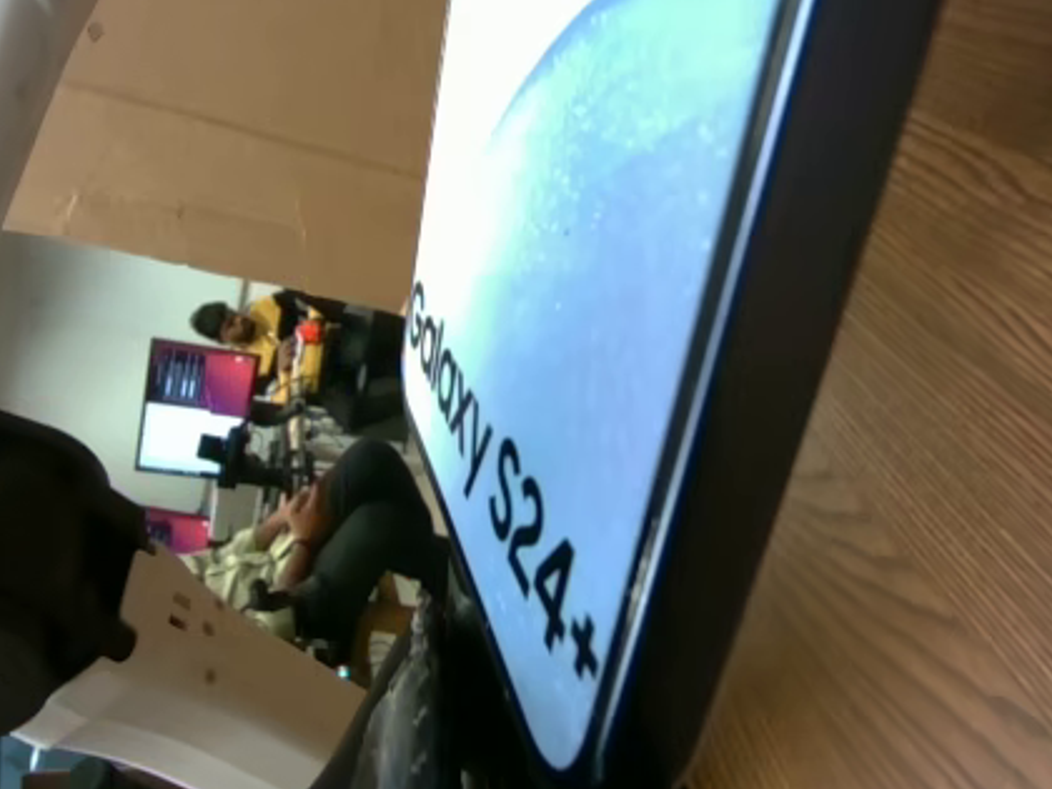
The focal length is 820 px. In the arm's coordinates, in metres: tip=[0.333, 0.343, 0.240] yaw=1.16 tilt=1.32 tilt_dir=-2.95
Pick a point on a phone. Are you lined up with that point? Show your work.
Phone: pixel (602, 482)
Going straight down, the gripper lands: right of the image
Offset right in the image ~ 0.046 m, ignoring height (the point only appears left of the landing spot because of the viewpoint)
Offset up in the image ~ 0.005 m
Image right, in the arm's axes = (cos(yaw), sin(yaw)) = (cos(1.16), sin(1.16)) = (0.399, 0.917)
Image up, in the arm's axes = (-sin(yaw), cos(yaw)) = (-0.917, 0.399)
Move = offset right * image right + offset up * image up = 0.046 * (0.399, 0.917) + 0.005 * (-0.917, 0.399) = (0.014, 0.044) m
Goal = tip + move = (0.333, 0.343) + (0.014, 0.044) = (0.347, 0.387) m
Distance to move = sqrt(0.014**2 + 0.044**2) = 0.046 m
Lined up (within 0.02 m)? 0.046 >= 0.02, so no
